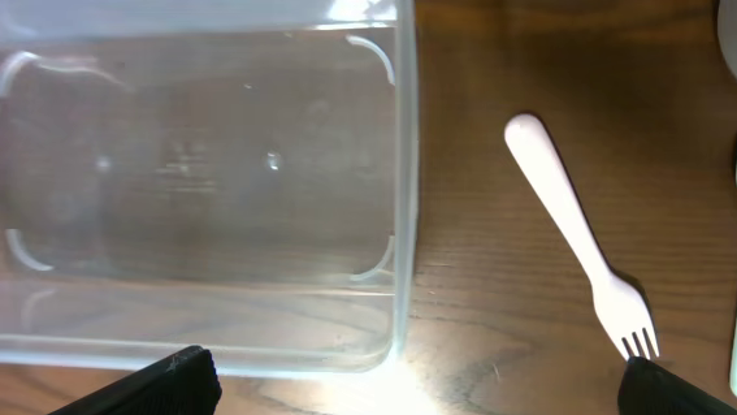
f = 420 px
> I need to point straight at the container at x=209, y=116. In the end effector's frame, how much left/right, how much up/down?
Left: 12.9 cm, up: 2.8 cm.
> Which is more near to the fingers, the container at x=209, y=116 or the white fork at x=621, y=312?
The white fork.
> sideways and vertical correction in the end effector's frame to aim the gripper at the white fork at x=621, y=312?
Right: 11.7 cm, down: 6.8 cm.
